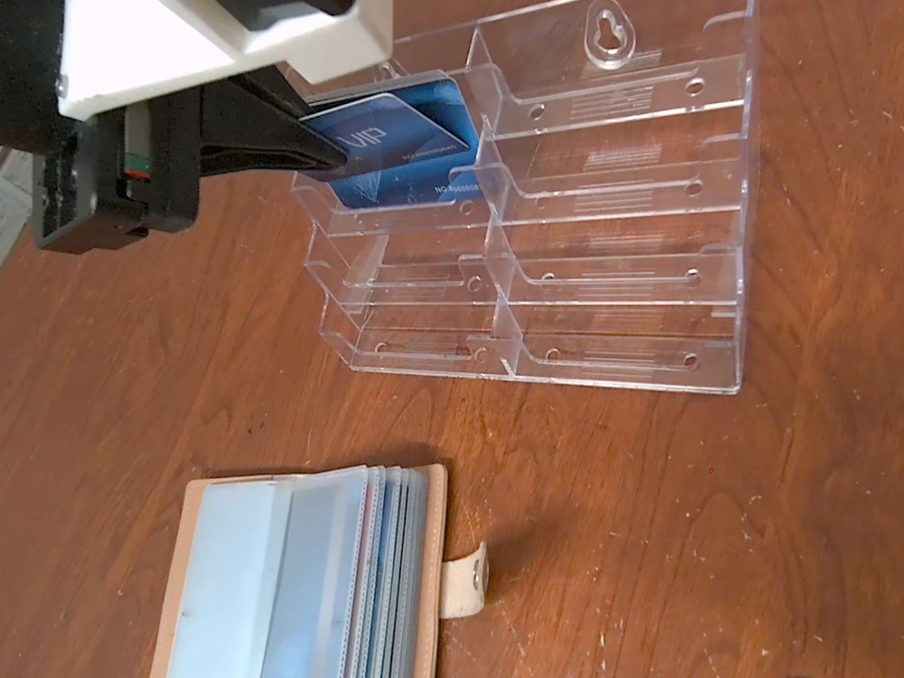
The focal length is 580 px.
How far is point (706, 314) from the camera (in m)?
0.247
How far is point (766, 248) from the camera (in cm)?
24.7
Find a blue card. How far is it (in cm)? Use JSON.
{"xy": [385, 133], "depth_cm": 24.6}
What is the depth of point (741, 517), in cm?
21.5
